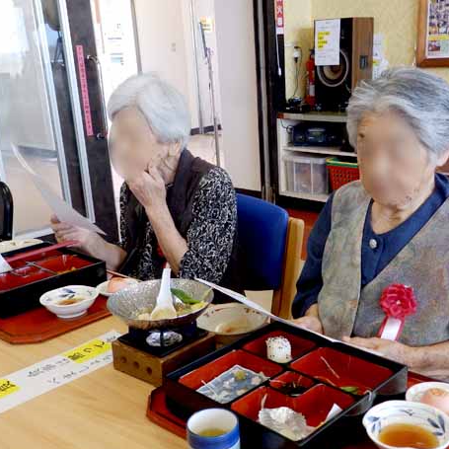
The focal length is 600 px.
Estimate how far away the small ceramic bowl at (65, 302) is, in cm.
125.3
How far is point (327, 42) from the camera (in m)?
4.198
